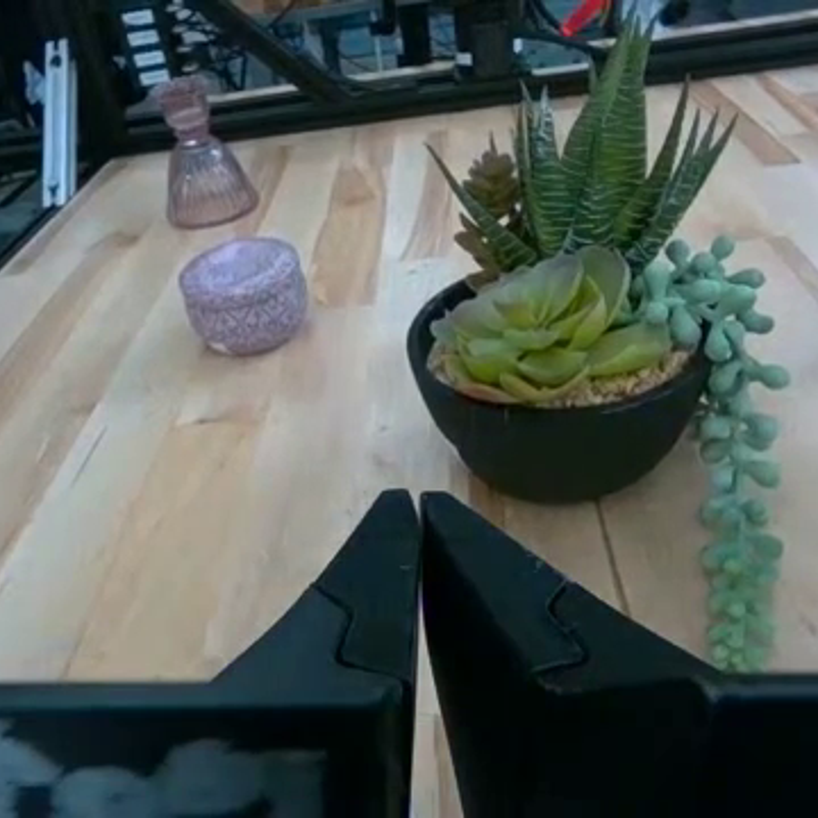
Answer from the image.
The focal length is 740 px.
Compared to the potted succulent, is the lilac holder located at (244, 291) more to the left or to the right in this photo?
left
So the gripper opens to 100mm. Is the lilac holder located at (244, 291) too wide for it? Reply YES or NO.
NO
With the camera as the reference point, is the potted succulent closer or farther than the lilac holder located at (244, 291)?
closer
